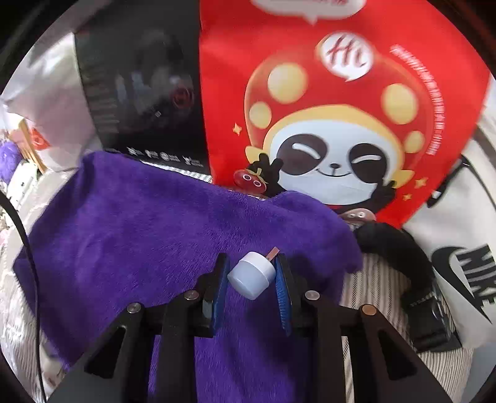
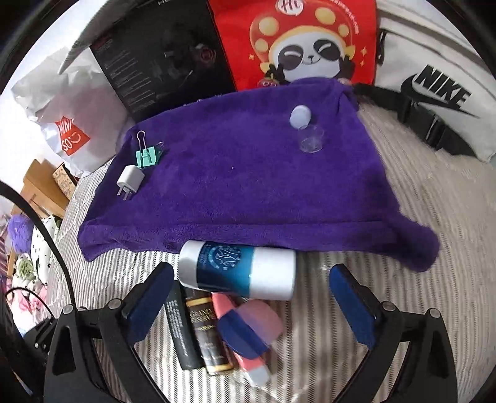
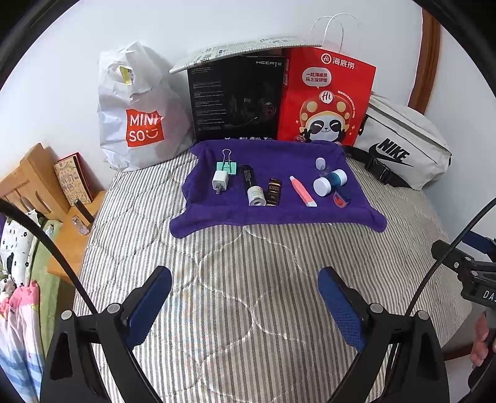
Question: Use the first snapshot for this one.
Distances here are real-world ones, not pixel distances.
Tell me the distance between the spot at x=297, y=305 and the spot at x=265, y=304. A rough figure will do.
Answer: 3 in

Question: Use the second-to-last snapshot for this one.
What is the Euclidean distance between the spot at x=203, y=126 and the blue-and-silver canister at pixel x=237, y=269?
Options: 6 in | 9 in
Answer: 9 in

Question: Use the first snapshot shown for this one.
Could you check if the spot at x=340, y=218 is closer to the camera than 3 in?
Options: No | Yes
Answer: No

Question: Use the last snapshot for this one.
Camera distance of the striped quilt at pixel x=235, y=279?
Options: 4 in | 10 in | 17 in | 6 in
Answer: 10 in

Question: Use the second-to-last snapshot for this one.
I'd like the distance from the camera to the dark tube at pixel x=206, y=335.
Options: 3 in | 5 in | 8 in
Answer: 5 in

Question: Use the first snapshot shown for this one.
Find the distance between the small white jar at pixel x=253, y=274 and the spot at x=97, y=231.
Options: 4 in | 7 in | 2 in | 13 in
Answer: 7 in

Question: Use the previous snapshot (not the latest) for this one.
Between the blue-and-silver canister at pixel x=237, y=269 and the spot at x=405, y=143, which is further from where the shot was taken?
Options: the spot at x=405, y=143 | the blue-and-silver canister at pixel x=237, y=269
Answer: the spot at x=405, y=143

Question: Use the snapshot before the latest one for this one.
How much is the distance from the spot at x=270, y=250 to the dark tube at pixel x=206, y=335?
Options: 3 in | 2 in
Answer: 3 in

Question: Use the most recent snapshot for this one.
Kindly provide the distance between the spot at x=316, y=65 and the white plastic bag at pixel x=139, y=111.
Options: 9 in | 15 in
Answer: 15 in

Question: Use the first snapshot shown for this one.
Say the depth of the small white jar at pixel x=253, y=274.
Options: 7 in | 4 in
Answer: 4 in

